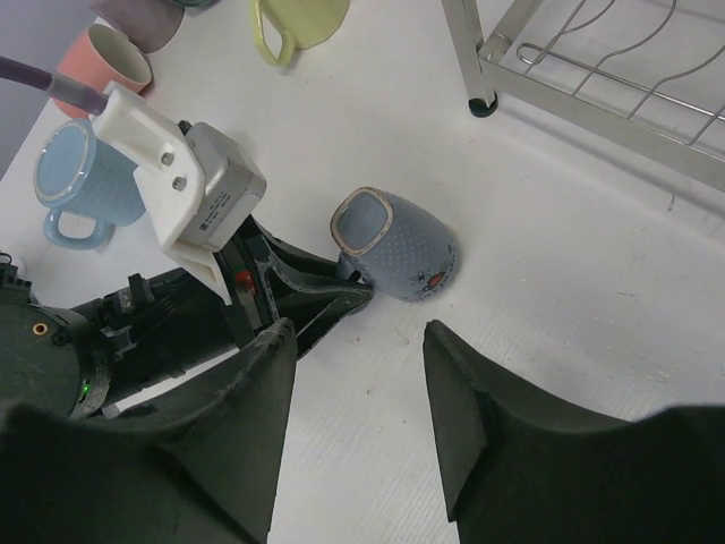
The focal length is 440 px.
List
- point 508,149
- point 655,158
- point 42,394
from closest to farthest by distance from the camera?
1. point 42,394
2. point 655,158
3. point 508,149

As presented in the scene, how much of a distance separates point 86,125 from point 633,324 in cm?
53.4

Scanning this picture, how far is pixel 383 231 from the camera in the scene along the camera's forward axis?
270mm

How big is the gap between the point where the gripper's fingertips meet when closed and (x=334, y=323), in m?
0.164

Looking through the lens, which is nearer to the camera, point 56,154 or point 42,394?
point 42,394

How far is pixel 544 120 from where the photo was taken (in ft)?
1.114

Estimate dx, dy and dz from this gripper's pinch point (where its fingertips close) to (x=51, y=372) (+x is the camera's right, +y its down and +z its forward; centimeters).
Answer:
(-11.7, 1.9, 1.6)

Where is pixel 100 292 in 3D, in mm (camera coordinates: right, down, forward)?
(-313, 21, 518)

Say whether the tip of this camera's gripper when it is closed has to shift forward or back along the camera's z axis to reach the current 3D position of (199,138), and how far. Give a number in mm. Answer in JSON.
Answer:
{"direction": "forward", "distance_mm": 30}

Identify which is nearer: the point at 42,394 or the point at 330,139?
the point at 42,394

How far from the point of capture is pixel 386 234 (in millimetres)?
270

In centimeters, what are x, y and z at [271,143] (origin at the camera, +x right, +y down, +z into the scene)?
(-9.6, -13.6, 45.5)

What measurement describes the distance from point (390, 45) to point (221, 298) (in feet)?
1.022

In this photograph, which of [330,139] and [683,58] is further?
[330,139]

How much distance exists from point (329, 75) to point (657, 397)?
39.2 cm

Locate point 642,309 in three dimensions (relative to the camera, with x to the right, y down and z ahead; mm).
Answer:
(180, 22, 282)

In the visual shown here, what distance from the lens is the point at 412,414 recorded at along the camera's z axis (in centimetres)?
33.0

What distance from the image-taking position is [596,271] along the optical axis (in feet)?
0.982

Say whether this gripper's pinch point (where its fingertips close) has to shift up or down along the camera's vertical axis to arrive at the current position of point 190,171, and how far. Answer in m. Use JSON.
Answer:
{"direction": "up", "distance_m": 0.059}

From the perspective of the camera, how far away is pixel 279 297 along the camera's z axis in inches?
9.95

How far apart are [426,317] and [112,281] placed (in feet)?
1.260

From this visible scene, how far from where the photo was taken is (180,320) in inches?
9.08

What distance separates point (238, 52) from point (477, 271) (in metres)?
0.390

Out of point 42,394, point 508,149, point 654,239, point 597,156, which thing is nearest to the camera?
point 42,394

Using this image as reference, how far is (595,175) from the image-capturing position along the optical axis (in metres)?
0.313

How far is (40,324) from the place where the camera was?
16.4 cm

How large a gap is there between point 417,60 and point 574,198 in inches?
7.68
